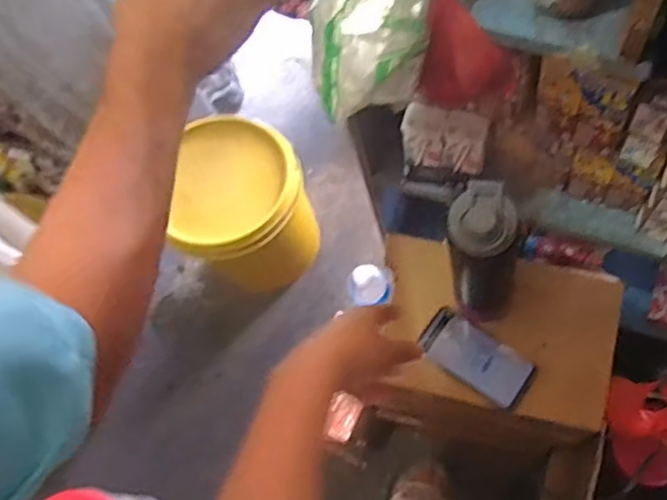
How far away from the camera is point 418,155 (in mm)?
762

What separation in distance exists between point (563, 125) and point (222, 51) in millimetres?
364

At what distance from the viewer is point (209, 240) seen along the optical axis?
48.76 inches

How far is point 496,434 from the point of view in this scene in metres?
1.163

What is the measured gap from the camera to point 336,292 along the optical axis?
1.518 meters

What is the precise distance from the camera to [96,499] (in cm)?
120.9

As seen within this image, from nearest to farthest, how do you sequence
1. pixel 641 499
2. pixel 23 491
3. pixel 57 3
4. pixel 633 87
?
1. pixel 23 491
2. pixel 633 87
3. pixel 641 499
4. pixel 57 3

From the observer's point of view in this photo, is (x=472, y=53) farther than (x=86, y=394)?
Yes

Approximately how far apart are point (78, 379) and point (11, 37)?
1023 millimetres

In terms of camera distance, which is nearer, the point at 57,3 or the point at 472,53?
the point at 472,53

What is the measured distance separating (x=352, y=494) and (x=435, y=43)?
1.020 meters

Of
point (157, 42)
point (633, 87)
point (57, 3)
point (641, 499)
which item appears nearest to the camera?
point (157, 42)

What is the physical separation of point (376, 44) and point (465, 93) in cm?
11.5

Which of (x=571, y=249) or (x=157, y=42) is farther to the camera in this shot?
(x=571, y=249)

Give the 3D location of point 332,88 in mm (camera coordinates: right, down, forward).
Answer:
(5, -123, 481)

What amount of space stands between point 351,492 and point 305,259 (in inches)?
21.84

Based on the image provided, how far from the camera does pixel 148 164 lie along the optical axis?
17.03 inches

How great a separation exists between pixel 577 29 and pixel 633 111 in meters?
0.142

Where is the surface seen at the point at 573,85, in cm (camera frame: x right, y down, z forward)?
(25.0, -17.1, 59.5)

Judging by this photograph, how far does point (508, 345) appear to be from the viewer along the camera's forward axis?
2.556ft

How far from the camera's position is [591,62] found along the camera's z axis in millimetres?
475

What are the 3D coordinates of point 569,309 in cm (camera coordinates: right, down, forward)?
(32.1, 8.0, 76.9)

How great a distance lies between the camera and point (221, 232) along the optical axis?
1.251m
